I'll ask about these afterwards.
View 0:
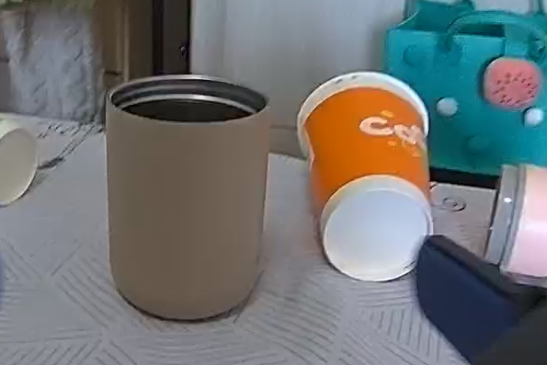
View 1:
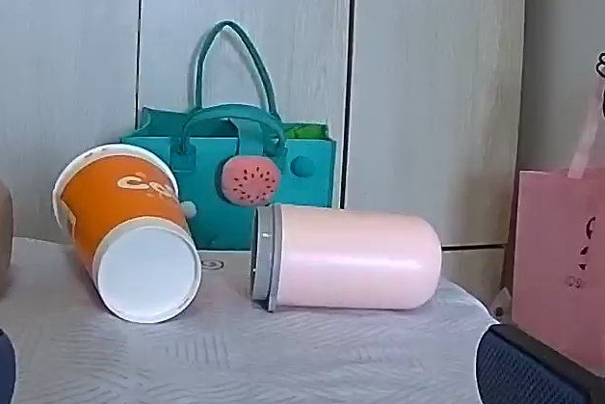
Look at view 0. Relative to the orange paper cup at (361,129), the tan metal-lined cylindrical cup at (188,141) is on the left in the image.
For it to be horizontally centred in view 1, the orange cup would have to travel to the right.
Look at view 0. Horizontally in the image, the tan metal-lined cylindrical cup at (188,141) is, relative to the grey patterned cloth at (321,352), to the left.
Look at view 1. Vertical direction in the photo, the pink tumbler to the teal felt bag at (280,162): up.
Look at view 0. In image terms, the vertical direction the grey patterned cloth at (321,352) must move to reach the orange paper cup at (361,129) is up.
